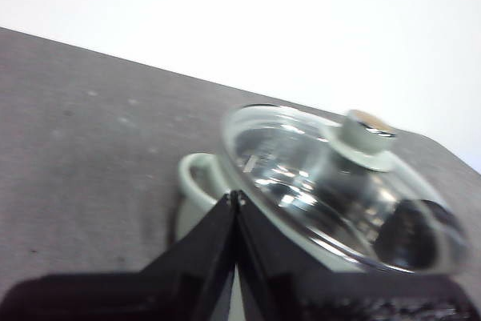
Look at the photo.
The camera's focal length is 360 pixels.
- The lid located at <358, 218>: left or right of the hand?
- Right.
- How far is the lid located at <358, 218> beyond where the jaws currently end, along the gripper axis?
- 24.6 cm.
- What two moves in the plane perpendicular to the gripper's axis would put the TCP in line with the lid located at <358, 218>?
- 14.4 cm to the right, 17.5 cm down.
